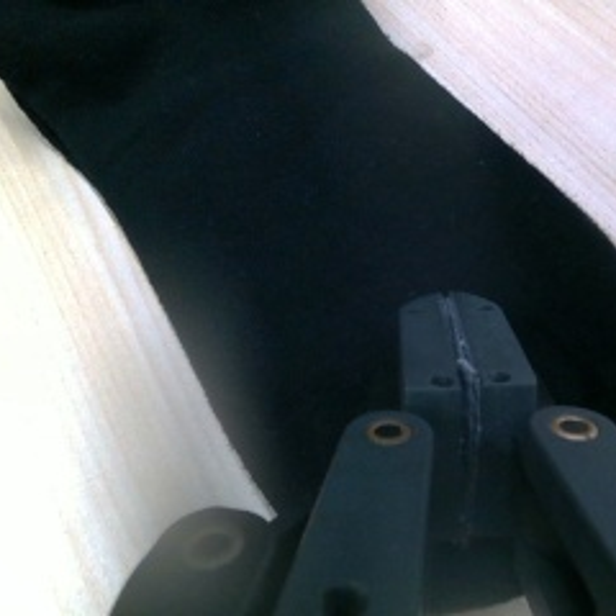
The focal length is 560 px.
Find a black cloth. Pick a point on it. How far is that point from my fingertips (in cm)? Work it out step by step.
Where the fingertips would meet: at (440, 350), depth ~ 11.2 cm
Black cloth: at (319, 198), depth ~ 12.2 cm
Ahead = object depth - fingertip depth = 12.2 - 11.2 = 1.0 cm
Right of the fingertips ~ -2.6 cm
Down from the fingertips ~ -3.2 cm
Straight-line distance = sqrt(ahead**2 + right**2 + down**2) = sqrt(1.0**2 + (-2.6)**2 + (-3.2)**2) = 4.2 cm
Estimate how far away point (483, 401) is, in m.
0.075
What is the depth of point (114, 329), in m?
0.129
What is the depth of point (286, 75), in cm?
14.3
